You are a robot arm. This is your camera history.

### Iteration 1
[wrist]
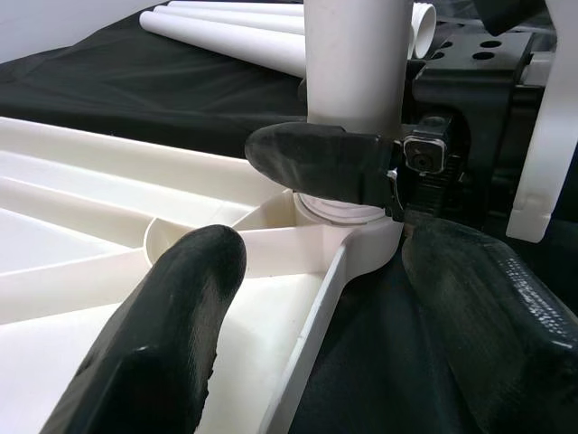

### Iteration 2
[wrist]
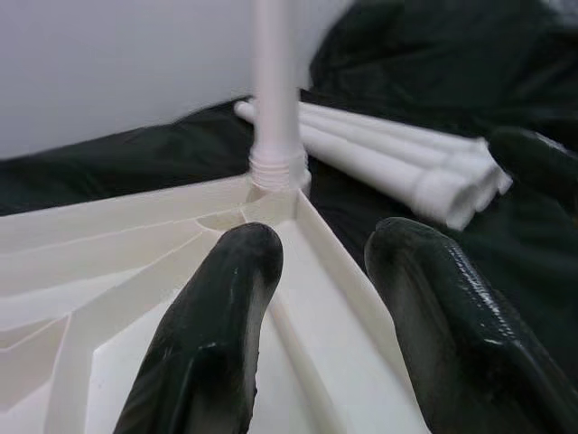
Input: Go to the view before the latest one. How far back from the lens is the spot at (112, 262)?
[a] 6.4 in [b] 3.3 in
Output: a
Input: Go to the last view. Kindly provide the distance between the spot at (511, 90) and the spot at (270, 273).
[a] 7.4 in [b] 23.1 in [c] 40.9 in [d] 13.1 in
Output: b
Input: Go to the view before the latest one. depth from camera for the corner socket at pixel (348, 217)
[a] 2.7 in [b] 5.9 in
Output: b
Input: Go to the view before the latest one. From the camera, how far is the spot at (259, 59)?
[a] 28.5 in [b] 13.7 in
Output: b
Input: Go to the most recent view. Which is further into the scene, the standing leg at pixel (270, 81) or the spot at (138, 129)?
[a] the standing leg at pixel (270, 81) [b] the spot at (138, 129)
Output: b
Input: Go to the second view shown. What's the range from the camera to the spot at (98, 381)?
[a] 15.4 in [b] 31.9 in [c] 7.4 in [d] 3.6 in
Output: c
